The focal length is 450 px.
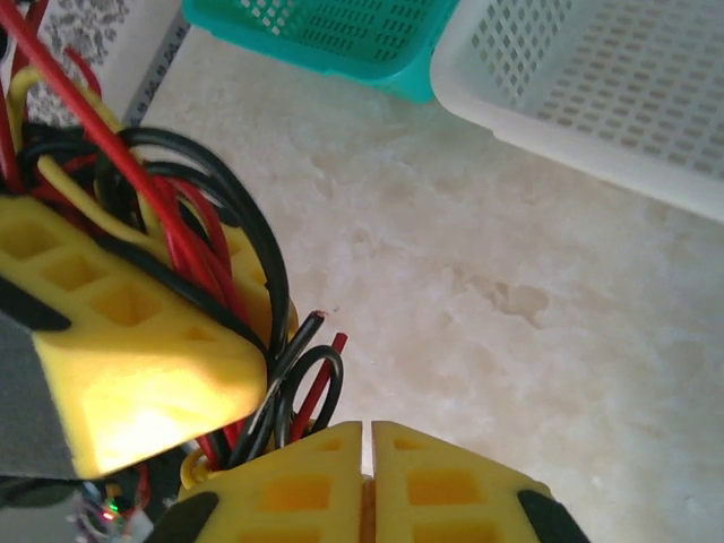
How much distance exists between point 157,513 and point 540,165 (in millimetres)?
470

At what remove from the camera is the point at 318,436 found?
8.2cm

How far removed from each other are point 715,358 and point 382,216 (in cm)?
25.6

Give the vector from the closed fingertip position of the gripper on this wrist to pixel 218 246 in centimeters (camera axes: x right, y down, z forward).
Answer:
(-3.1, -4.2, 0.0)

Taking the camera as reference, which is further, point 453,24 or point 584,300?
point 584,300

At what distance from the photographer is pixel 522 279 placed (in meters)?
0.33

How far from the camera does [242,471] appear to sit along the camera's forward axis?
0.229ft

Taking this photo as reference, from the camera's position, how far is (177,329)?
8.3cm

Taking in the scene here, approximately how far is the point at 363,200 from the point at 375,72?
0.13 meters

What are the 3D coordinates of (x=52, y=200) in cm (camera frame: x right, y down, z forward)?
(-6.6, -1.6, 9.5)

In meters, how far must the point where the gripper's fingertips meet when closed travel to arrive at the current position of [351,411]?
0.29

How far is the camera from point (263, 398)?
92mm

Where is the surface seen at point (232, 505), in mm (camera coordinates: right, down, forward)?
(-18, 31, 61)

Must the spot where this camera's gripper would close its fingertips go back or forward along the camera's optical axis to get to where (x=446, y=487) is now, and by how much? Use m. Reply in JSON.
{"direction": "back", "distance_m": 0.022}

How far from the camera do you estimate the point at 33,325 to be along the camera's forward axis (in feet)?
0.24

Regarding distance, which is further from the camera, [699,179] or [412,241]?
[412,241]

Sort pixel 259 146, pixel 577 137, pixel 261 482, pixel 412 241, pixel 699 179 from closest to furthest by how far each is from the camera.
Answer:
1. pixel 261 482
2. pixel 699 179
3. pixel 577 137
4. pixel 412 241
5. pixel 259 146

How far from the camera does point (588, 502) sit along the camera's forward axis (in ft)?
0.95

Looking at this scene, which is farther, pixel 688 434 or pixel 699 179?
pixel 688 434

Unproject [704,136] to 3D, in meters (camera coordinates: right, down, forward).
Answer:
(0.227, -0.093, 0.292)

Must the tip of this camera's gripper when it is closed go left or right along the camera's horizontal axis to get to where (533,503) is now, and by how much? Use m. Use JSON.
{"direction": "right", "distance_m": 0.023}

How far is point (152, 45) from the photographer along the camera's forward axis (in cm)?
60.6

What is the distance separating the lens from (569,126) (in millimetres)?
331

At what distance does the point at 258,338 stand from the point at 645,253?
30.0 cm

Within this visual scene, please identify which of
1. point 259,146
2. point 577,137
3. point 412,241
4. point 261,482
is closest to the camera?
point 261,482

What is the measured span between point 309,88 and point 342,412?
0.32 metres
